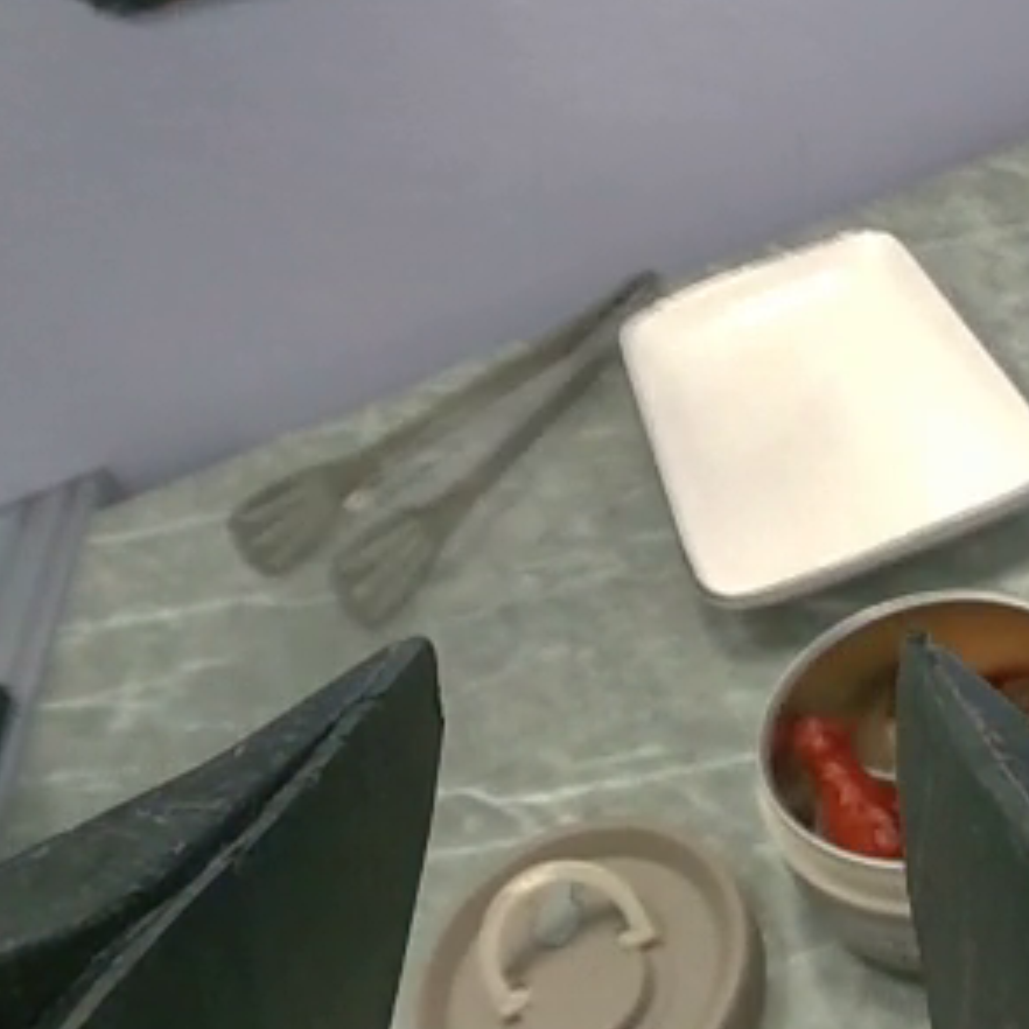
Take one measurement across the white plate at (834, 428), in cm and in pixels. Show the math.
True span: about 15.2 cm
Opposite edges: (658, 474), (981, 348)
Apparent span = sqrt((981 - 658)^2 + (474 - 348)^2) = 347 px
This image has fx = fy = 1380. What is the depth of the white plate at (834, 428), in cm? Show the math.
Depth = focal length * true span / apparent span = 1380 * 15.2 / 347 = 60.4 cm
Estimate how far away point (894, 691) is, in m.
0.47
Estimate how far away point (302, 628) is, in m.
0.65
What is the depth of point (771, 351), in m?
0.68
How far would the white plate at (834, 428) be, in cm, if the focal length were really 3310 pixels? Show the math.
Depth = focal length * true span / apparent span = 3310 * 15.2 / 347 = 145.0 cm
